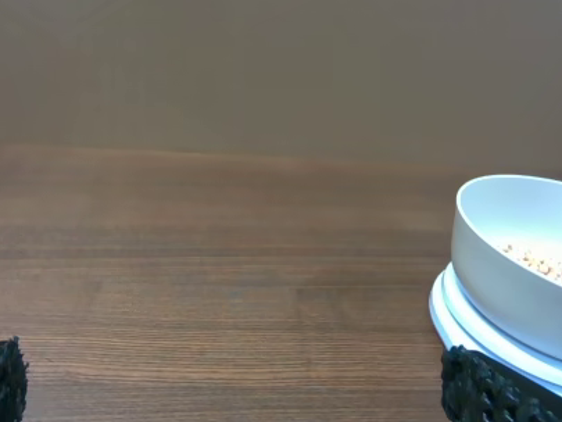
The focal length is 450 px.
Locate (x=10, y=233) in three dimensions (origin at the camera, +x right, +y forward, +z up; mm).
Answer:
(-249, 394, -21)

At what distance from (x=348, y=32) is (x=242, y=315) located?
38.2 centimetres

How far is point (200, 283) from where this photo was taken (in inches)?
14.61

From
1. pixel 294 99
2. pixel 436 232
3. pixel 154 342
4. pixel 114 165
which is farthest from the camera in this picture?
pixel 294 99

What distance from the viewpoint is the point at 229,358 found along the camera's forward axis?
1.010 feet

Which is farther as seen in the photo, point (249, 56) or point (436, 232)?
point (249, 56)

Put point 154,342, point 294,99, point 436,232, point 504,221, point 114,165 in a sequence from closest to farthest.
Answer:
point 154,342
point 504,221
point 436,232
point 114,165
point 294,99

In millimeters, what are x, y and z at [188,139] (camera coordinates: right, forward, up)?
(-125, 597, 96)

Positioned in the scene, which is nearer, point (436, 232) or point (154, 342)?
point (154, 342)

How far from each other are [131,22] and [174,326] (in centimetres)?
37.2

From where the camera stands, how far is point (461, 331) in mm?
330

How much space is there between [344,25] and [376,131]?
0.149m

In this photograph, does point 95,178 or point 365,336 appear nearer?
point 365,336

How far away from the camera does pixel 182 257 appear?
40.0 centimetres

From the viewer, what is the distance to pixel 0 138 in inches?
22.05

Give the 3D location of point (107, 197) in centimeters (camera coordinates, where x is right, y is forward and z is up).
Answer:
(-18.7, 47.2, 1.4)

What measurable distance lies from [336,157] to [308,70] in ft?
0.428

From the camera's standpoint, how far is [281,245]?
17.14 inches

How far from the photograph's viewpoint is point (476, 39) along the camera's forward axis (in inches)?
22.92

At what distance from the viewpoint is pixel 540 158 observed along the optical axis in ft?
2.255

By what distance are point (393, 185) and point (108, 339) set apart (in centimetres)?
39.8

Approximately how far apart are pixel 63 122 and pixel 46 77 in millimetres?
60

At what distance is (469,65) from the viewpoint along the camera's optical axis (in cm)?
59.9
